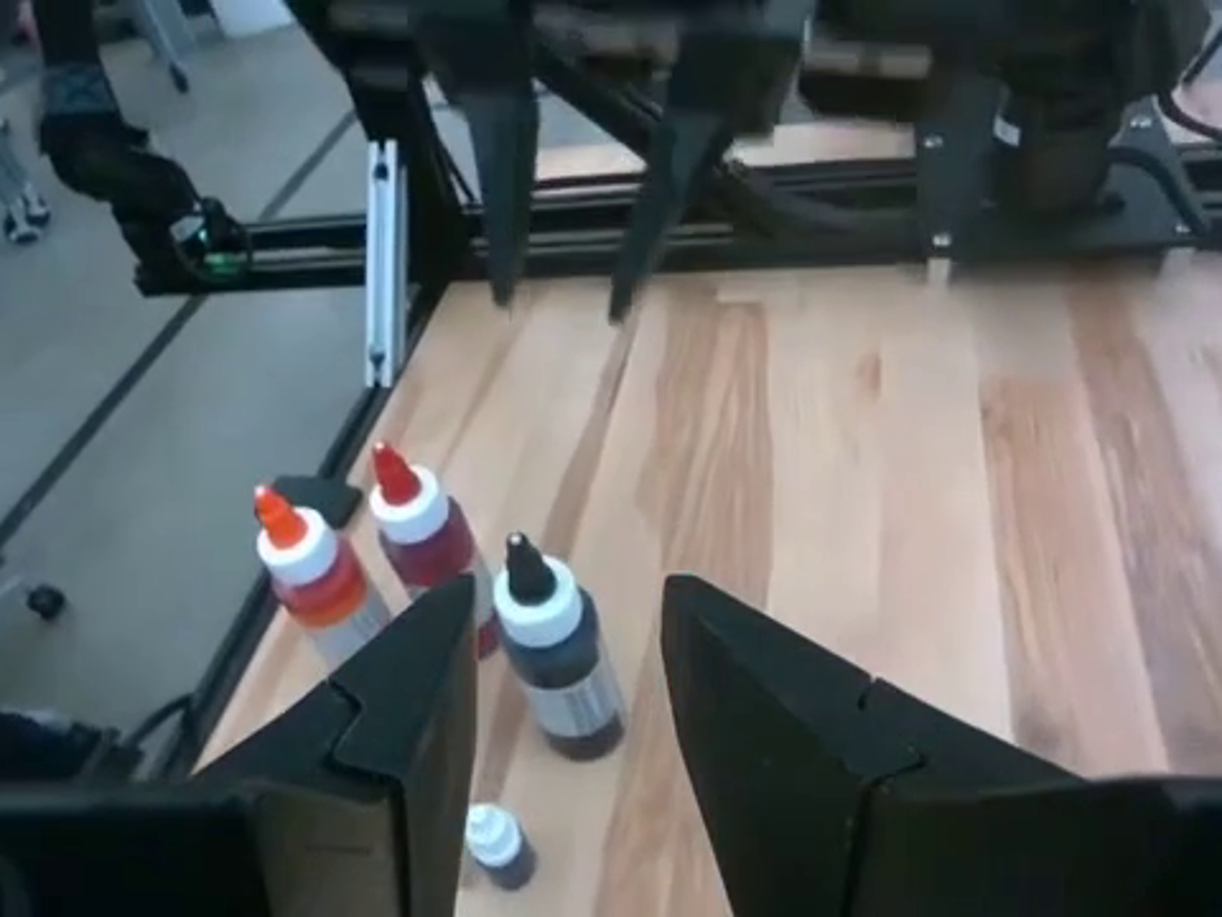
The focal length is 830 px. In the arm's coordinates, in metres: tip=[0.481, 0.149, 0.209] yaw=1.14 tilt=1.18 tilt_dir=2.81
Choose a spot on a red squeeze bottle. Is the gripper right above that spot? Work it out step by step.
Red squeeze bottle: at (428, 546)
Where the gripper would land: below the picture
Offset right in the picture ≈ -0.067 m
Offset up in the picture ≈ 0.141 m
Picture right, in the arm's axes = (cos(yaw), sin(yaw)) = (cos(1.14), sin(1.14)) = (0.418, 0.909)
Picture up, in the arm's axes = (-sin(yaw), cos(yaw)) = (-0.909, 0.418)
Move = offset right × picture right + offset up × picture up = -0.067 × (0.418, 0.909) + 0.141 × (-0.909, 0.418) = (-0.156, -0.002) m
New position = tip + move = (0.481, 0.149) + (-0.156, -0.002) = (0.325, 0.147) m
Length of the move = √((-0.156)² + (-0.002)²) = 0.156 m
Lined up (within 0.02 m)? 0.156 ≥ 0.02, so no
